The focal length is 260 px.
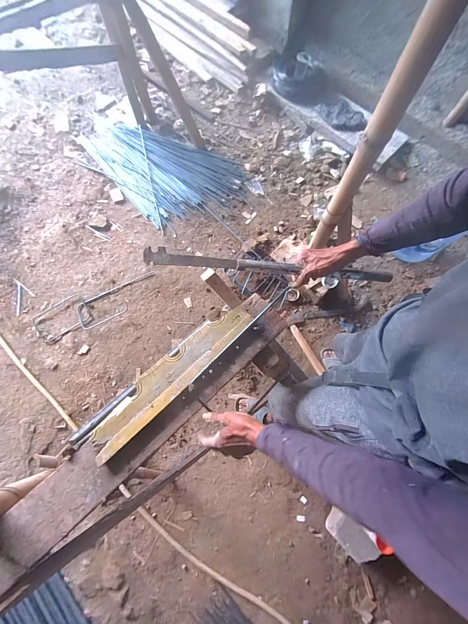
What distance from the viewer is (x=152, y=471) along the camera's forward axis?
2.309 ft

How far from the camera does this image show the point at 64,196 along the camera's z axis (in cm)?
171.4

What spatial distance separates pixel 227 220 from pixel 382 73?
62.55 inches

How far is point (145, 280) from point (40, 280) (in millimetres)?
595

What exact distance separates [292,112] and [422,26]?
174.5 cm

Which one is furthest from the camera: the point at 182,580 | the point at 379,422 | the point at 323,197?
the point at 323,197

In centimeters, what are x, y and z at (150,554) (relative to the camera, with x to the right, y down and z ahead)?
(-38.4, 111.9, 119.8)

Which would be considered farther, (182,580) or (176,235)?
(176,235)

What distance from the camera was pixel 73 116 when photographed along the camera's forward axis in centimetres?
209.0

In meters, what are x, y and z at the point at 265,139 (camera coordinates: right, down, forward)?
(0.236, -1.309, 1.963)

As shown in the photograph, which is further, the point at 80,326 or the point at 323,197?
the point at 323,197

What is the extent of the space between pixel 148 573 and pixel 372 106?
3182mm

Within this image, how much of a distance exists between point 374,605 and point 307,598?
0.318 m

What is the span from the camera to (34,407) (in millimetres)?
1313

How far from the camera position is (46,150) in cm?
194.7

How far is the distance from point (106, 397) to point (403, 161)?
2519 millimetres

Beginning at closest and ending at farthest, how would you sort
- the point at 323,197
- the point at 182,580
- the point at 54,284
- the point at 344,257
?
1. the point at 344,257
2. the point at 182,580
3. the point at 54,284
4. the point at 323,197

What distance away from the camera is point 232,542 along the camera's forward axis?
1.207 m

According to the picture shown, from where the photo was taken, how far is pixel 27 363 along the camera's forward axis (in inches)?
53.67

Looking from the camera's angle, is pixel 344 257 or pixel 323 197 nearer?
pixel 344 257

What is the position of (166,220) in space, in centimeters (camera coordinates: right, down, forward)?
(-43.0, -58.1, 164.4)

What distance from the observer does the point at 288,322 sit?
148.1 cm

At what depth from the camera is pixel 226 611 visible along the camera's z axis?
117.3 centimetres
